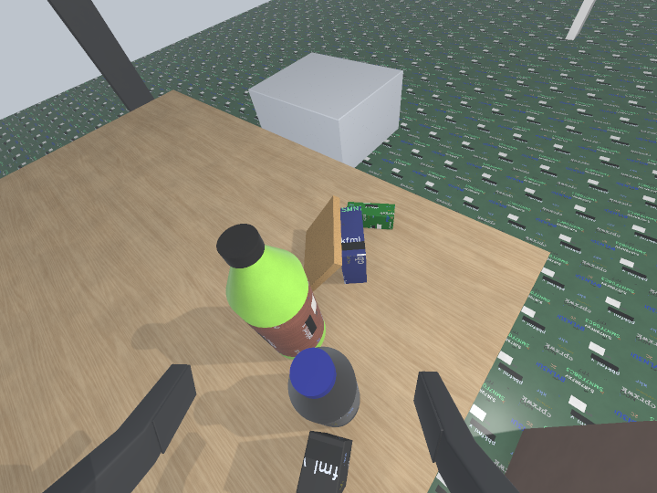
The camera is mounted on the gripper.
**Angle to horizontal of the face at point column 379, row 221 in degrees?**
around 90 degrees

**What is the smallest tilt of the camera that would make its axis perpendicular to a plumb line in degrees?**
around 54 degrees

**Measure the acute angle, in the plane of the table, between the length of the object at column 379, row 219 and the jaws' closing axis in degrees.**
around 10 degrees

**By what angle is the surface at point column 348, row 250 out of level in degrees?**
around 0 degrees

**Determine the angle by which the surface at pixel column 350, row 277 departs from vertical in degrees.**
around 0 degrees

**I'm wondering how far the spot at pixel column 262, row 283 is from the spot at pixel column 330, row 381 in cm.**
around 8.3 cm

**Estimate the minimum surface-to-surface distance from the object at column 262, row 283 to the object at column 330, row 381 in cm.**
around 2.5 cm

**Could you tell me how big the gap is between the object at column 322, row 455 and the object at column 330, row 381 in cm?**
around 0.6 cm

